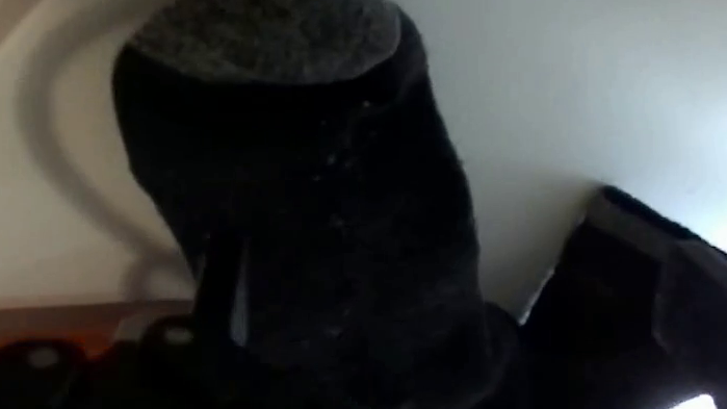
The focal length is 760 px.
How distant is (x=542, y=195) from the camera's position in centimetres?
29.1

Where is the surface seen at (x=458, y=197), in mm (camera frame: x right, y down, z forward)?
(25, -2, 202)

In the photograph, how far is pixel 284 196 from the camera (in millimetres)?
178

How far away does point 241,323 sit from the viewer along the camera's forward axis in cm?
13.3

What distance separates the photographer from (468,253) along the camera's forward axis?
0.21 m

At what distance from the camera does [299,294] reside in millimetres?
195

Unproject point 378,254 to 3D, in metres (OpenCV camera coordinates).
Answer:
(0.004, 0.013, 0.196)

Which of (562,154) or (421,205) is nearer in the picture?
(421,205)

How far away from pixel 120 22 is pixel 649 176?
0.23 metres

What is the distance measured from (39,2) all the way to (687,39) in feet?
0.73

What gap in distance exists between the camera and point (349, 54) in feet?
0.56

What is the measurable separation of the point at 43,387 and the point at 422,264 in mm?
120

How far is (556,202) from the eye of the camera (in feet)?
0.98

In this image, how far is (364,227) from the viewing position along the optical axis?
190 millimetres

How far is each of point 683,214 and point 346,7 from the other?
0.788ft

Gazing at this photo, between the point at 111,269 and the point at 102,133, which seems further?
the point at 111,269

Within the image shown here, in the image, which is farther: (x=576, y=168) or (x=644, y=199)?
(x=644, y=199)

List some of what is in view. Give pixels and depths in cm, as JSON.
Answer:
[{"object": "sock", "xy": [329, 213], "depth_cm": 18.4}]
